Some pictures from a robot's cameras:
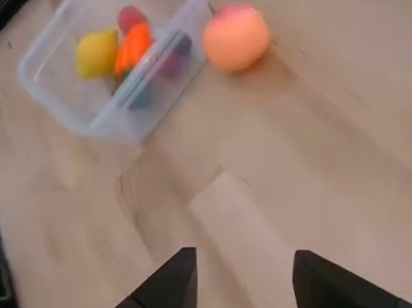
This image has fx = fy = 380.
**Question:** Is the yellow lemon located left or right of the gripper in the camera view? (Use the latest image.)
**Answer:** left

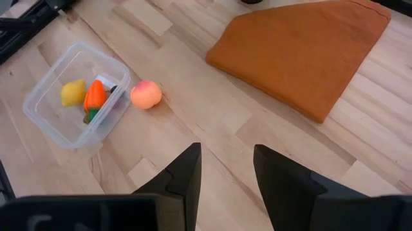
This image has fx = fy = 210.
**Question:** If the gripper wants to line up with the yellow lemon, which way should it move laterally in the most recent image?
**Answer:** left

